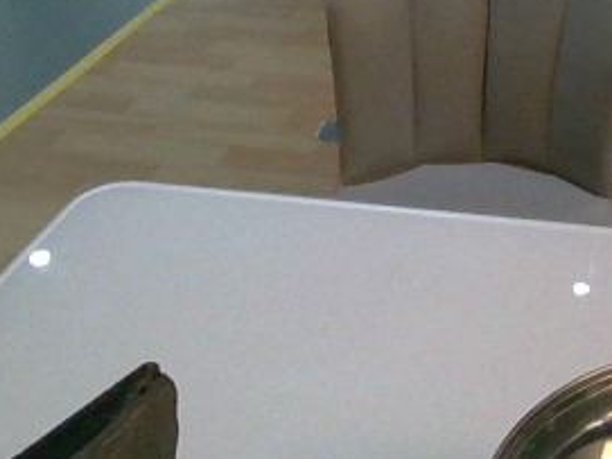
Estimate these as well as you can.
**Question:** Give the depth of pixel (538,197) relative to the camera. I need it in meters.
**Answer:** approximately 1.42 metres

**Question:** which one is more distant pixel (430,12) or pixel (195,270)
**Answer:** pixel (430,12)

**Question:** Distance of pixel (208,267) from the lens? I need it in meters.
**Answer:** approximately 0.79 metres

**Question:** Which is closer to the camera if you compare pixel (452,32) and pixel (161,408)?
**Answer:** pixel (161,408)

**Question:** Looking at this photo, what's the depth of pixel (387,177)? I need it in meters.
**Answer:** approximately 1.52 metres

